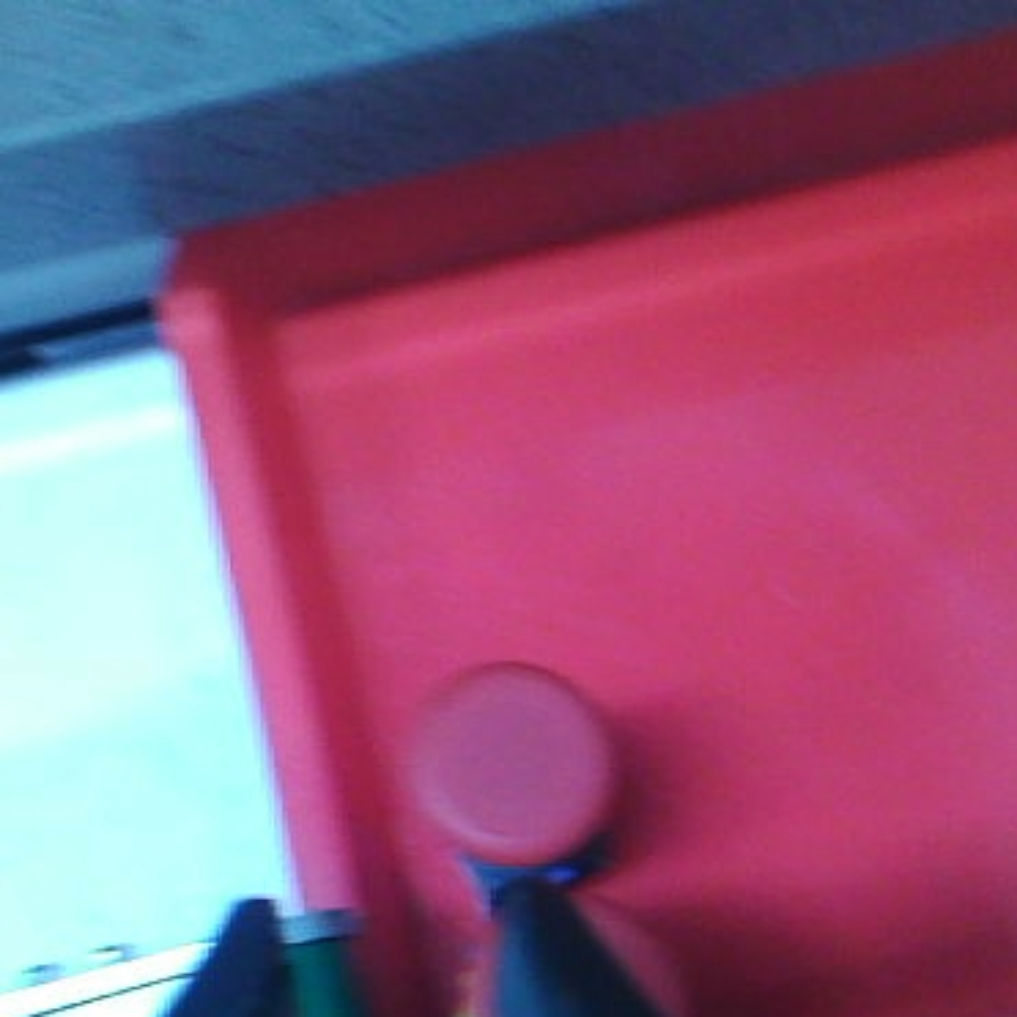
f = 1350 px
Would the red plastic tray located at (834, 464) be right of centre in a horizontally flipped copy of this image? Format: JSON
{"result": "no"}

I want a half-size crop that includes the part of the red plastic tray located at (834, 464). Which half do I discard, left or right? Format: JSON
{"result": "left"}

